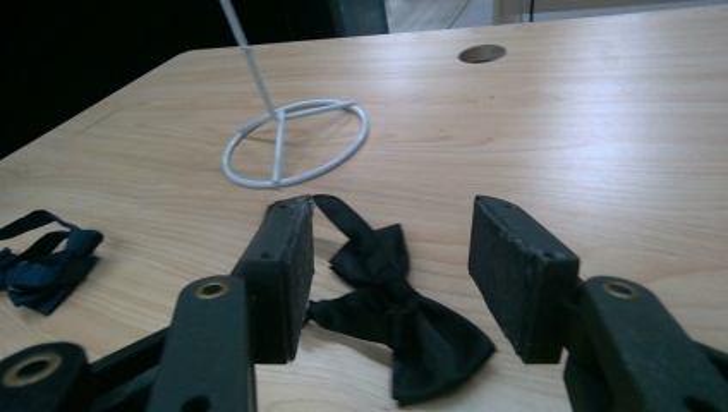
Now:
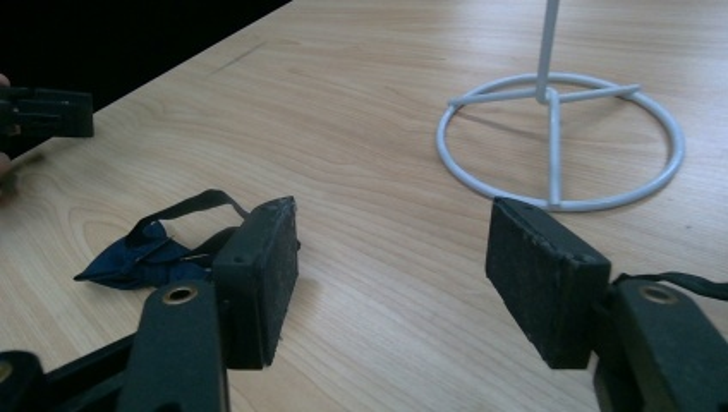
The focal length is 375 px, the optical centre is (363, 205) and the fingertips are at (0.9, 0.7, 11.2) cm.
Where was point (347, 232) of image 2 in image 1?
[149, 226]
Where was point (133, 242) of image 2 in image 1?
out of view
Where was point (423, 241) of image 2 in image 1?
[197, 221]
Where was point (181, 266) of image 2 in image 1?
[19, 269]
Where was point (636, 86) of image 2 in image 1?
[353, 101]
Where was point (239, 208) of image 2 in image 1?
[66, 223]
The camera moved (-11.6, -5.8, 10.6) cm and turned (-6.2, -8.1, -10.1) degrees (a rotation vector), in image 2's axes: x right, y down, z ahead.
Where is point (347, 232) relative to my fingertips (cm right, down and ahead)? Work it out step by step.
Match in image 1: (149, 226)
Lens distortion: small
Without the rotation = (149, 226) rotated by (6.2, 8.1, 10.1) degrees = (217, 154)
Disparity in x = 217 - 347 = -130 px
Pixels from centre = 217 - 363 = -146 px
Depth = (focal length * move right - pixels from centre * move ahead) / disparity = (375 * (-11.6) - (-146) * 10.6) / (-130) = (-4350 - (-1547.6)) / (-130) = -2802.4 / (-130) = 21.6 cm
Right of the camera = (x - centre x) * depth / focal length = (347 - 363) * 21.6 / 375 = -0.9 cm
Down from the camera = (y - centre y) * depth / focal length = (232 - 205) * 21.6 / 375 = 1.6 cm
Offset = (right, down, depth) - fingertips = (-0.9, 1.6, 21.6) - (0.9, 0.7, 11.2) = (-1.8, 0.9, 10.4) cm
Is that point where the fingertips would close? no
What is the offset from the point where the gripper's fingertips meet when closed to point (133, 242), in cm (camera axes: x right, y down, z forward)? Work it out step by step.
Match in image 1: out of view, so can't triangulate
Depth by eye: about 19.3 cm
Right of the camera: about -12.0 cm
Down from the camera: about 1.9 cm
Offset = (right, down, depth) - fingertips = (-12.0, 1.9, 19.3) - (0.9, 0.7, 11.2) = (-12.9, 1.2, 8.1) cm
Is that point where the fingertips would close? no
